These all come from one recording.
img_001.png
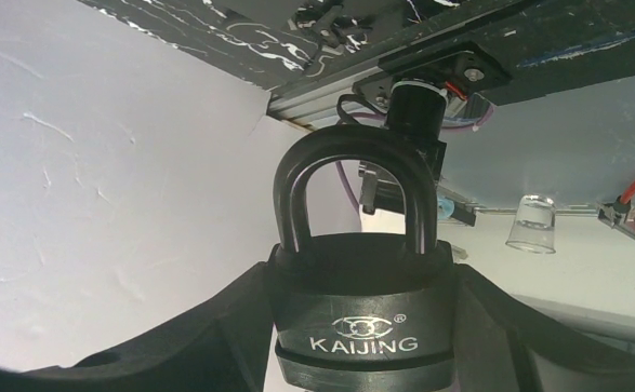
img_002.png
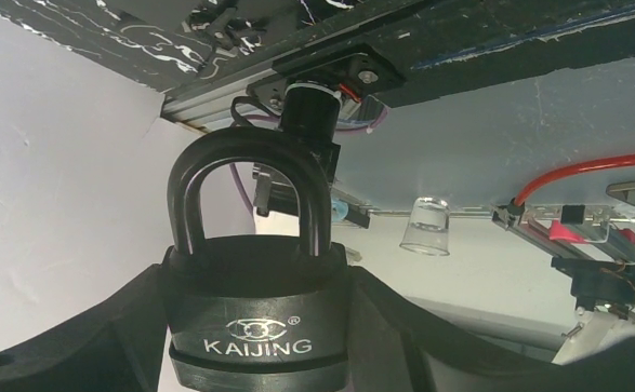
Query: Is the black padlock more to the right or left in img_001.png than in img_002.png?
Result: right
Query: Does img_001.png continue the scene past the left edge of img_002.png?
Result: yes
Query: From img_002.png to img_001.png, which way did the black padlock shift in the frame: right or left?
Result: right
